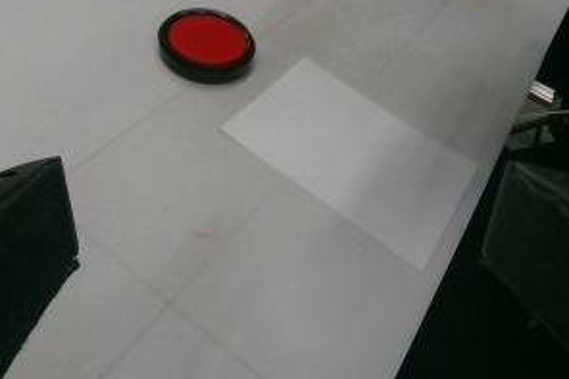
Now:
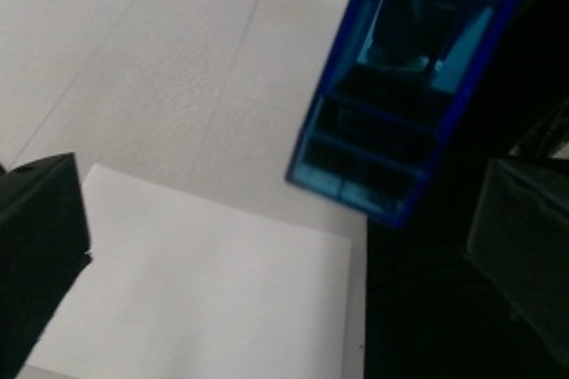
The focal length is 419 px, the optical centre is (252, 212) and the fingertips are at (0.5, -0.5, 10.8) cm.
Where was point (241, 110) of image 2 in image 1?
[418, 60]
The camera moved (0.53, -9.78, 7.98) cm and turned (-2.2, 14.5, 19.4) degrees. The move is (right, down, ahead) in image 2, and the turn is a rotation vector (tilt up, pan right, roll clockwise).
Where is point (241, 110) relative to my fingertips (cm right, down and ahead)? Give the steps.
Same point in image 1: (418, 60)
Lens distortion: small
With the camera's turn undone = (418, 60) rotated by (2.2, -14.5, -19.4) degrees = (249, 22)
Disparity in y = 22 - 110 = -88 px
Pixels from centre = 22 - 212 = -190 px
Depth = (focal length * move down - pixels from centre * move ahead) / disparity = (419 * (-9.78) - (-190) * 7.98) / (-88) = (-4097.82 - (-1516.2)) / (-88) = -2581.62 / (-88) = 29.3 cm
Right of the camera = (x - centre x) * depth / focal length = (241 - 252) * 29.3 / 419 = -0.8 cm
Down from the camera = (y - centre y) * depth / focal length = (110 - 212) * 29.3 / 419 = -7.1 cm
From the fingertips = (right, down, depth) - fingertips = (-0.8, -7.1, 29.3) - (0.5, -0.5, 10.8) = (-1.3, -6.6, 18.5) cm
Would the fingertips close on that exact spot? no
